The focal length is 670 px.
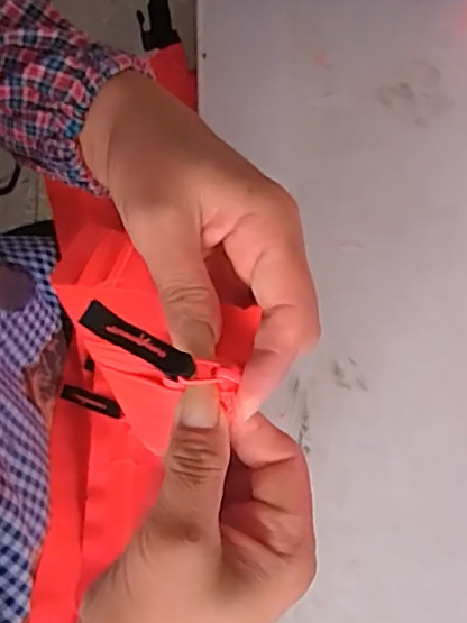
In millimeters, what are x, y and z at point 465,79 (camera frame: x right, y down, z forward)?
(175, -177, 548)

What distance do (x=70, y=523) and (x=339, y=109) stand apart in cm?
36.9

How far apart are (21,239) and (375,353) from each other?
0.28 m

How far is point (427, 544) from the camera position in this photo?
16.98 inches

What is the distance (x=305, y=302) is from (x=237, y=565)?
97 mm

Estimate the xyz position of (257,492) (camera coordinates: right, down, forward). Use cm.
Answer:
(0.8, 6.8, 24.6)

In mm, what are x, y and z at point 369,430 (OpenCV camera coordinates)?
(91, 82, 458)

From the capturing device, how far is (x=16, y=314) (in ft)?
1.36

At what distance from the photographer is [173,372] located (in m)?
0.24

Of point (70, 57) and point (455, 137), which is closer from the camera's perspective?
point (70, 57)

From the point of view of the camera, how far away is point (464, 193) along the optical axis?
0.52m

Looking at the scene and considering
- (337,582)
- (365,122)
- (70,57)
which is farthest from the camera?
(365,122)

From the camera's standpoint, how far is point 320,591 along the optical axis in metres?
0.41

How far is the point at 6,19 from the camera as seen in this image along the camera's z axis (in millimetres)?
325

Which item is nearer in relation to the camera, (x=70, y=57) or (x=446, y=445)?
(x=70, y=57)

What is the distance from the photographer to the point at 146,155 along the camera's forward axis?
0.862 feet

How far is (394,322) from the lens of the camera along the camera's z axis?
1.581ft

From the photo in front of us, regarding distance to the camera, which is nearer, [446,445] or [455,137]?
[446,445]

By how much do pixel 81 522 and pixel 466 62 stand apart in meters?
0.45

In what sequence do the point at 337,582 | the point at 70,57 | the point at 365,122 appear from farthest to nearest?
the point at 365,122
the point at 337,582
the point at 70,57

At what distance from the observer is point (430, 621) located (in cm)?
41.8

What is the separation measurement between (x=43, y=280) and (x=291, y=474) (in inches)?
11.47

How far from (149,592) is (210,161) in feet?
0.52
